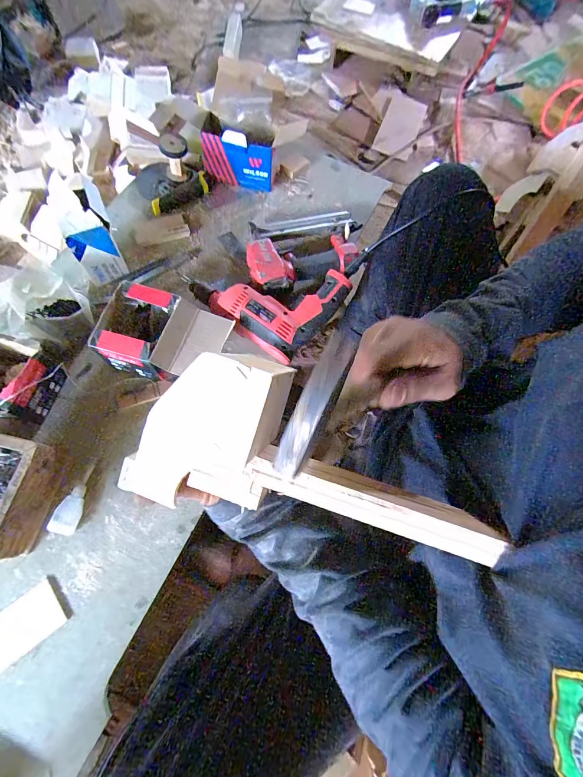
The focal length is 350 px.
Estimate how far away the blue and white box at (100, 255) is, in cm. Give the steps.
Endpoints: (84, 230), (110, 283)
True size ~ 9.3 cm
Size in the image = sqrt((110 - 84)**2 + (283 - 230)**2) = 59 px
Distance from the camera = focal length * true size / size in the image = 350 * 9.3 / 59 = 55.2 cm
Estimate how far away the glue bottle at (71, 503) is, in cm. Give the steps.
Endpoints: (91, 463), (58, 535)
True size ~ 10.9 cm
Size in the image = sqrt((91 - 58)**2 + (535 - 463)**2) = 79 px
Distance from the camera = focal length * true size / size in the image = 350 * 10.9 / 79 = 48.3 cm
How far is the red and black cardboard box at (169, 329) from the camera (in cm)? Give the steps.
Endpoints: (110, 299), (219, 353)
True size ~ 18.8 cm
Size in the image = sqrt((219 - 110)**2 + (353 - 299)**2) = 122 px
Distance from the camera = focal length * true size / size in the image = 350 * 18.8 / 122 = 53.9 cm
